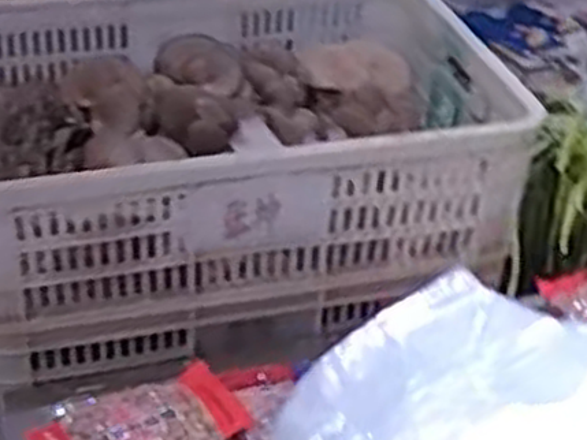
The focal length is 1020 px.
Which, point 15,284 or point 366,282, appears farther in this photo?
point 366,282

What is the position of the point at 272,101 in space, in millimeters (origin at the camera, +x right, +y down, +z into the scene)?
(-25, -142, 1222)

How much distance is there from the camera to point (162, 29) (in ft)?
4.019

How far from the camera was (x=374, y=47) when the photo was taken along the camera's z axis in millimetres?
1275

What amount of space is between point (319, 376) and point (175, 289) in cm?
33.4

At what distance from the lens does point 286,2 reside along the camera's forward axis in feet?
4.090

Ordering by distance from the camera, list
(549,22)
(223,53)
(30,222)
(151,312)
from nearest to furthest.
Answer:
(30,222) < (151,312) < (223,53) < (549,22)

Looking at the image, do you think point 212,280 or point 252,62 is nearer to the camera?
point 212,280

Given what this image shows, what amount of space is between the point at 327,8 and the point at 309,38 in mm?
45

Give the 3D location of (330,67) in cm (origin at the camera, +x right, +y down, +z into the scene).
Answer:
(4.5, -18.7, 124.9)

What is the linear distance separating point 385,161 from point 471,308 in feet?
0.936

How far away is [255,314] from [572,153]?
386 millimetres

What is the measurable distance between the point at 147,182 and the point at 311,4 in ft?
1.413

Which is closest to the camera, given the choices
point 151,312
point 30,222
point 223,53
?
point 30,222

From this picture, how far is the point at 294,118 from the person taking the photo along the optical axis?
46.31 inches

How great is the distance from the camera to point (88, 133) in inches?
44.07

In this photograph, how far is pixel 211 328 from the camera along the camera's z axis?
1.042 metres

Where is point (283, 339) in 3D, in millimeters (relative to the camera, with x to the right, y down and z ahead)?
(-10, 125, 1074)

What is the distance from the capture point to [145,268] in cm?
98.4

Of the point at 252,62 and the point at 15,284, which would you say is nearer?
the point at 15,284

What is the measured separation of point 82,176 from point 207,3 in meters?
0.395

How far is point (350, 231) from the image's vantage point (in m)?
1.033

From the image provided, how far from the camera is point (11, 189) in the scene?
88.6cm
